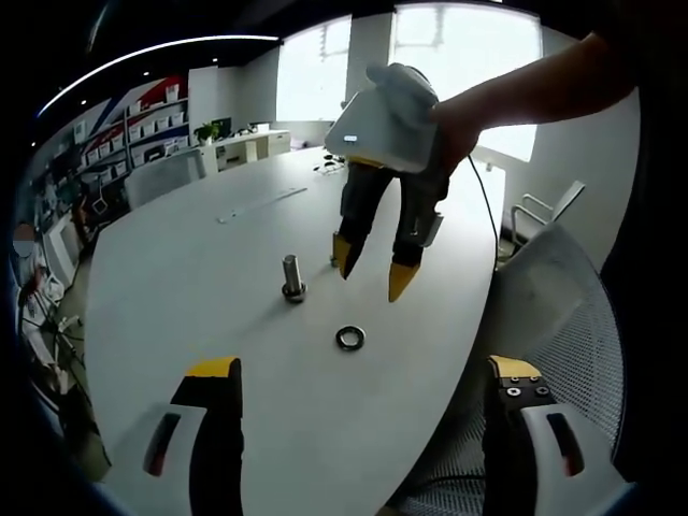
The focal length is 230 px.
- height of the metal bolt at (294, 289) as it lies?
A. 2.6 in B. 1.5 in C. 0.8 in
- A.
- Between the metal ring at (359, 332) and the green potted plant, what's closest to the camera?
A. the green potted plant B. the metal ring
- B.
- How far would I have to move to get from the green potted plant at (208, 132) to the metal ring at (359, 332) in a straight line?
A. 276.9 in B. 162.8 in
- B.
